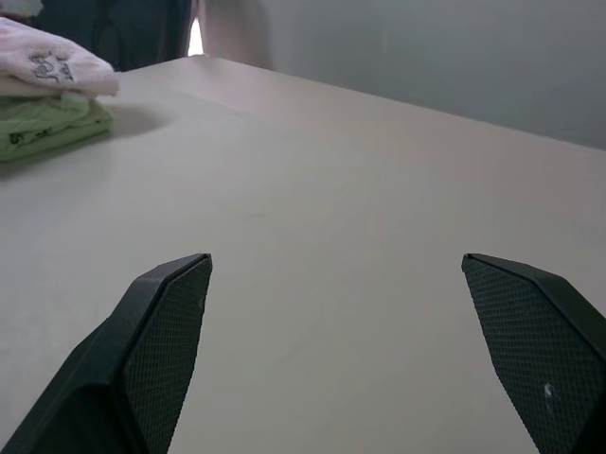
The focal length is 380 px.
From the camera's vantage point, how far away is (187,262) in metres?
0.091

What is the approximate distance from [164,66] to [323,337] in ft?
2.453

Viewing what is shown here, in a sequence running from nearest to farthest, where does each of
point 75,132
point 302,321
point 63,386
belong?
1. point 63,386
2. point 302,321
3. point 75,132

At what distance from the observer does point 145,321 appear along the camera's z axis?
0.214 feet

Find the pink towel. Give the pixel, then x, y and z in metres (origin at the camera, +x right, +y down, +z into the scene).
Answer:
(47, 61), at (-0.302, -0.200, 0.442)

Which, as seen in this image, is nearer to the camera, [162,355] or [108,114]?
[162,355]

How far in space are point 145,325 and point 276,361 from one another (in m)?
0.157

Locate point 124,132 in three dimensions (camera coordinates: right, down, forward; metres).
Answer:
(-0.233, -0.127, 0.495)

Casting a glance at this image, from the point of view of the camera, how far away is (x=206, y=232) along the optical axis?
31.4 centimetres

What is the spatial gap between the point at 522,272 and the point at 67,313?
26.3 centimetres

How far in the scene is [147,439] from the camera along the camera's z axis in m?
0.063

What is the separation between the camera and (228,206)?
34.5cm

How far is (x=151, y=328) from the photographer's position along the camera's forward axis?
65mm

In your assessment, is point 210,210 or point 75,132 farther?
point 75,132

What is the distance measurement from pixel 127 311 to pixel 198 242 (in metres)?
0.241

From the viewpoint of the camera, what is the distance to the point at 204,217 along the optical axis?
0.332m

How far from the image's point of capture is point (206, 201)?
35.3 cm

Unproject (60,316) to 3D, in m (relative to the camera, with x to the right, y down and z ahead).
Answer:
(-0.156, 0.058, 0.241)
